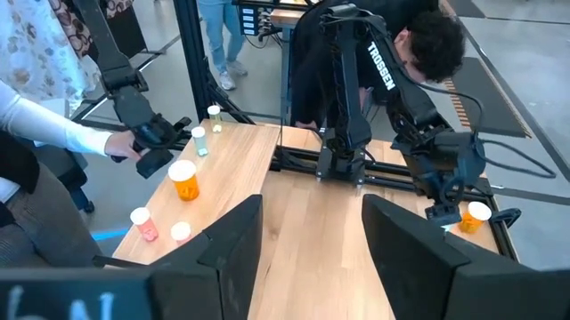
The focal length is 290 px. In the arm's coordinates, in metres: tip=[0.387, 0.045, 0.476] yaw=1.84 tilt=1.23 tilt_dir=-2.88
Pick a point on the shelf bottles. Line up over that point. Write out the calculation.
Shelf bottles: pixel (183, 178)
Spot straight below the gripper: below the image
Error right in the image ≈ -0.177 m
Error up in the image ≈ 0.283 m
Image right, in the arm's axes = (cos(yaw), sin(yaw)) = (cos(1.84), sin(1.84)) = (-0.266, 0.964)
Image up, in the arm's axes = (-sin(yaw), cos(yaw)) = (-0.964, -0.266)
Move = error right × image right + error up × image up = -0.177 × (-0.266, 0.964) + 0.283 × (-0.964, -0.266) = (-0.226, -0.246) m
Goal = tip + move = (0.387, 0.045) + (-0.226, -0.246) = (0.161, -0.201) m
Length of the move = √((-0.226)² + (-0.246)²) = 0.334 m
Lined up before moving (within 0.02 m)? 0.334 ≥ 0.02, so no
